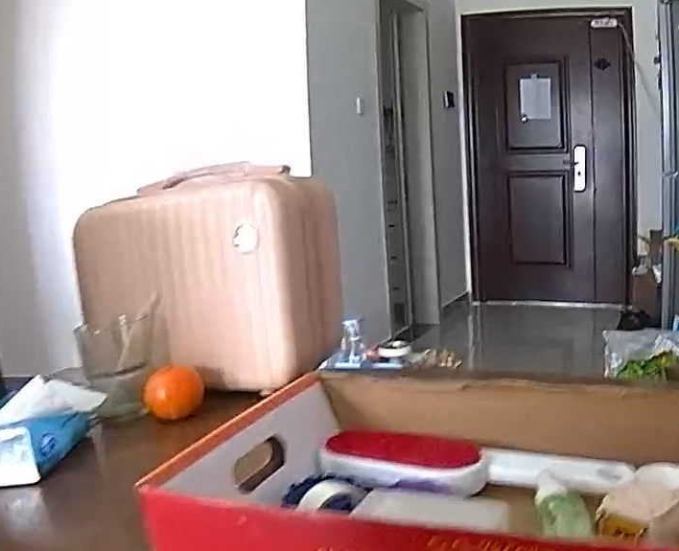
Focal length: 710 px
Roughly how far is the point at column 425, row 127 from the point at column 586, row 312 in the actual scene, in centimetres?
Around 163.4 centimetres.
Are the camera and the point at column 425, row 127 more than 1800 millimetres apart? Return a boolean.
True
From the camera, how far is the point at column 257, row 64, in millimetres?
The depth is 3082 millimetres.
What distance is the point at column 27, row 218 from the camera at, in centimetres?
Its depth is about 380.8 centimetres.
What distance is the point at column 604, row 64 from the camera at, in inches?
That's 178.5 inches.
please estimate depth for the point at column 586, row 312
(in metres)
About 4.589 metres.
